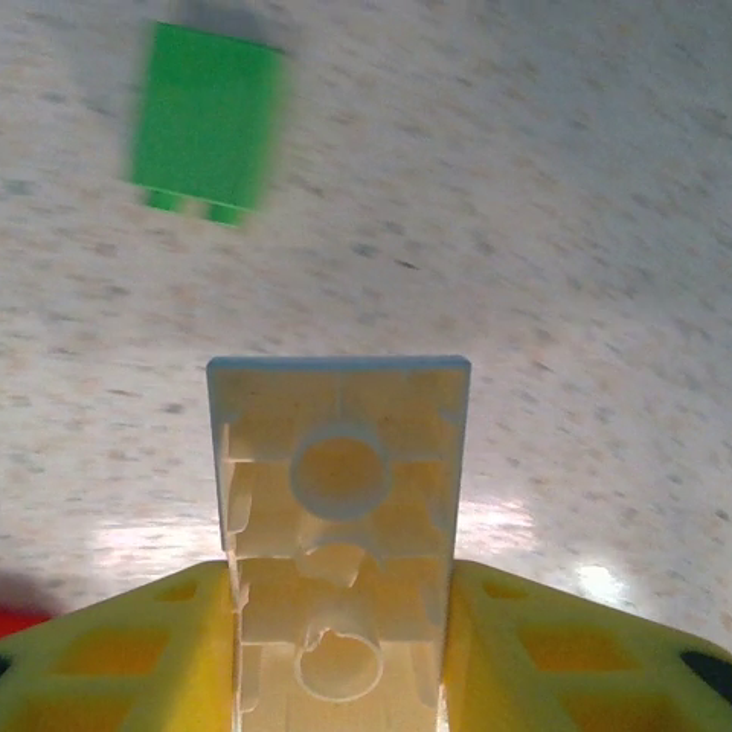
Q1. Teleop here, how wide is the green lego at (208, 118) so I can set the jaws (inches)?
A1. Looks like 1.3 in.

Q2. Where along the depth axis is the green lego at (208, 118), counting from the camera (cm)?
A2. Roughly 14.3 cm.

